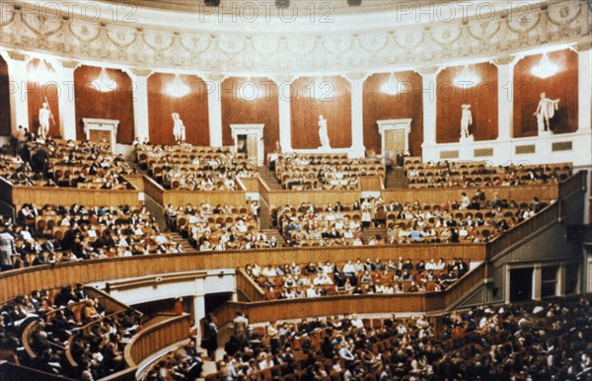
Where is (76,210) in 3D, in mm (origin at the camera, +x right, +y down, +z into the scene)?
(-3842, 354, 10000)

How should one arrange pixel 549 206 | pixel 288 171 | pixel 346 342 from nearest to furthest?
1. pixel 346 342
2. pixel 549 206
3. pixel 288 171

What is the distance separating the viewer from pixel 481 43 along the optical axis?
15.0 m

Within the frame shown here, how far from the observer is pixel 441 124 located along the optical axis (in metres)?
15.8

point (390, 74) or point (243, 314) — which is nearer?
point (243, 314)

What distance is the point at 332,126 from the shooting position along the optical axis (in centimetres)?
1655

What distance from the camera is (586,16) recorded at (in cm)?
1311

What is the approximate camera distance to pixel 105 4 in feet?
47.4

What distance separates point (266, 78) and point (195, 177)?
4.57m

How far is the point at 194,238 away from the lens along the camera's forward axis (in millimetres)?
11344

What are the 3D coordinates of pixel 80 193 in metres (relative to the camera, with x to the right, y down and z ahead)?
(-4.01, 0.06, 10.62)

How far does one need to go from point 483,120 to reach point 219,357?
9594mm

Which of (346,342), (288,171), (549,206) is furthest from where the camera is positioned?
(288,171)

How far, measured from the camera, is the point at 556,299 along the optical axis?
11.2 m

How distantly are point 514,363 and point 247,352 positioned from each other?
11.8 ft

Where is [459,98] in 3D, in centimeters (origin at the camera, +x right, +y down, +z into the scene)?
(445, -251, 1557)

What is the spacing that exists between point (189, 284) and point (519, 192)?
7261 mm

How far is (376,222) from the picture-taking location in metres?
12.9

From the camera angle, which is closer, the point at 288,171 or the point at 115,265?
the point at 115,265

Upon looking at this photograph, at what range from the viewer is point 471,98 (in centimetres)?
1539

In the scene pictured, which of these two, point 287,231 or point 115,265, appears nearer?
point 115,265

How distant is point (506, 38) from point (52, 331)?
12826mm

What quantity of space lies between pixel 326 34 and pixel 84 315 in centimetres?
1103
